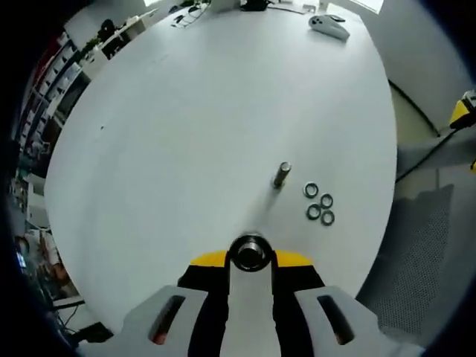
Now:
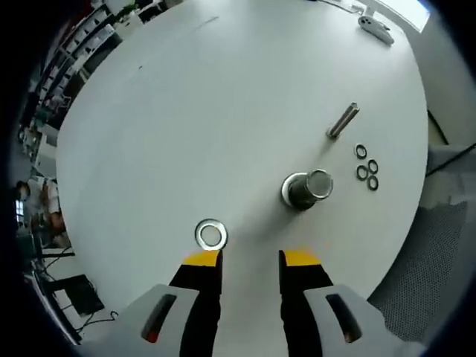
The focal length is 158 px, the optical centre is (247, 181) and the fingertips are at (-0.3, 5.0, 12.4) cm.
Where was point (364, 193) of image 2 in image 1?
[318, 231]
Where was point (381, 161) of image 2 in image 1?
[336, 191]
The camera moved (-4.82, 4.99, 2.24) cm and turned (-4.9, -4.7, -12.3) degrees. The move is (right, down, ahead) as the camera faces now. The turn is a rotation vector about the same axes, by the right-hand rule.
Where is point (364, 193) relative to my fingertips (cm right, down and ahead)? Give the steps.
In image 1: (318, 231)
Lens distortion: too large to triangulate
Depth by eye ≈ 14.6 cm
Right of the camera ≈ 13.5 cm
Down from the camera ≈ 1.4 cm
Offset = (right, down, depth) − fingertips = (13.5, 1.4, 14.6) − (-0.3, 5.0, 12.4) = (13.8, -3.6, 2.2) cm
Would closing now pinch that exact spot? no
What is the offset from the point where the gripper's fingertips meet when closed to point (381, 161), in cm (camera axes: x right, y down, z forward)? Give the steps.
In image 1: (336, 191)
Lens distortion: too large to triangulate
Depth by eye ≈ 14.8 cm
Right of the camera ≈ 17.2 cm
Down from the camera ≈ -2.6 cm
Offset = (right, down, depth) − fingertips = (17.2, -2.6, 14.8) − (-0.3, 5.0, 12.4) = (17.5, -7.6, 2.4) cm
Would closing now pinch that exact spot? no
